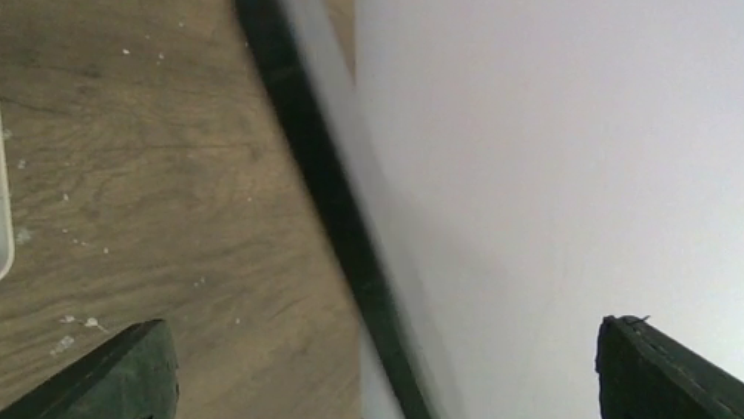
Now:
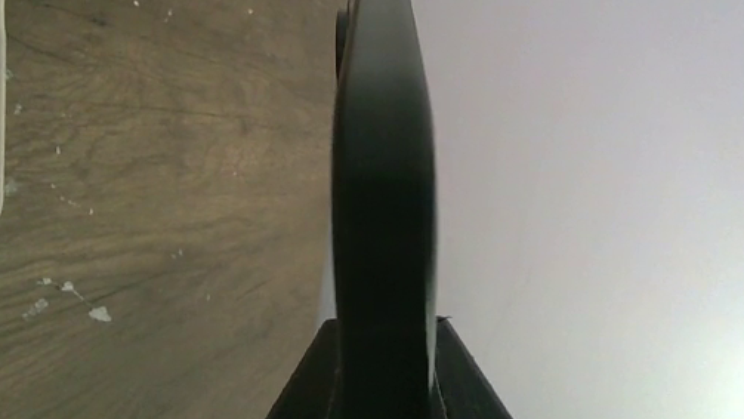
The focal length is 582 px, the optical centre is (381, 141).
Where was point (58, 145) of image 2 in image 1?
[65, 192]
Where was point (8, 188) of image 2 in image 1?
[20, 237]
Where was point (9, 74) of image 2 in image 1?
[8, 133]
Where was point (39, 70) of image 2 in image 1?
[37, 126]
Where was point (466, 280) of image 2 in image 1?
[503, 278]
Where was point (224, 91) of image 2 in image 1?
[227, 122]
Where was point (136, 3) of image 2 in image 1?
[126, 52]
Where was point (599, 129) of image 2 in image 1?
[617, 110]
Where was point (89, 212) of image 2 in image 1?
[104, 251]
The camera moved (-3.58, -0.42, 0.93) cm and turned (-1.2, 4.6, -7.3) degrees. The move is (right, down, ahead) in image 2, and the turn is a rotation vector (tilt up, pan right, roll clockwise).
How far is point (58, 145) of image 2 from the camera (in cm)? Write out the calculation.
Same point in image 1: (65, 192)
Lens distortion: small
Corrected for the turn = (65, 192) rotated by (1.2, -4.6, 7.3) degrees = (-1, 136)
Shift in x = -1 - 58 = -59 px
Pixels from centre = -1 - 381 = -382 px
Depth = (focal length · move right - pixels from centre · move ahead) / shift = (582 · (-3.58) - (-382) · 0.93) / (-59) = (-2083.56 - (-355.26)) / (-59) = -1728.3 / (-59) = 29.3 cm
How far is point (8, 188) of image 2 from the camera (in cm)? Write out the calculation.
Same point in image 1: (20, 237)
Lens distortion: small
Corrected for the turn = (20, 237) rotated by (1.2, -4.6, 7.3) degrees = (-56, 177)
Shift in x = -56 - 8 = -64 px
Pixels from centre = -56 - 381 = -437 px
Depth = (focal length · move right - pixels from centre · move ahead) / shift = (582 · (-3.58) - (-437) · 0.93) / (-64) = (-2083.56 - (-406.41)) / (-64) = -1677.15 / (-64) = 26.2 cm
